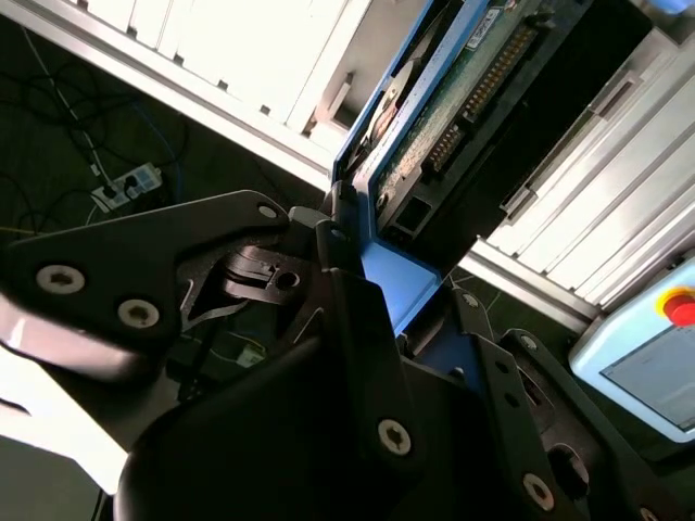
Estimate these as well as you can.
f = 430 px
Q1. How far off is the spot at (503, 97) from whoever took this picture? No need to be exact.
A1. around 11 cm

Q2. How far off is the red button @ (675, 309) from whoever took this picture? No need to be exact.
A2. around 40 cm

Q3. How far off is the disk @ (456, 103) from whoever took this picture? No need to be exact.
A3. around 12 cm

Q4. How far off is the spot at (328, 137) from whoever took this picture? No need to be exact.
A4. around 38 cm

